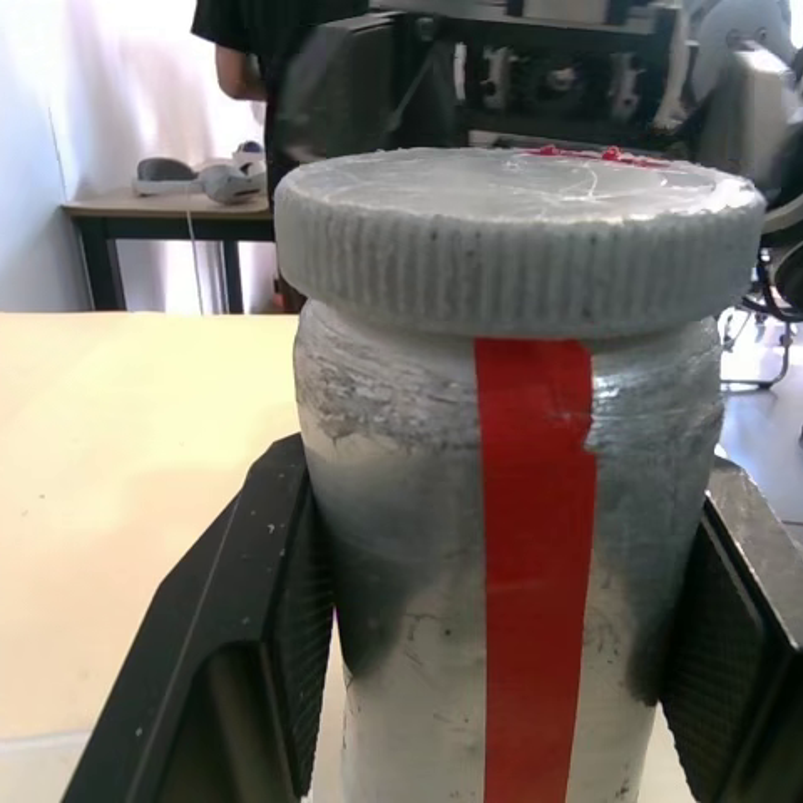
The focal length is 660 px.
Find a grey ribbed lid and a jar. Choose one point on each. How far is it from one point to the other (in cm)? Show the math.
Grey ribbed lid: pixel (491, 243), depth ≈ 5.4 cm
Jar: pixel (509, 347), depth ≈ 5.7 cm
Gap in the image plane ≈ 0.8 cm
Depth gap = 5.7 − 5.4 = 0.3 cm
Distance = √(gap in the image plane² + depth gap²) = √(0.8² + 0.3²) = 0.9 cm
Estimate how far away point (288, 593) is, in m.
0.06
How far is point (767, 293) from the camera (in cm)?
32.9
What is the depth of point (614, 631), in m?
0.07
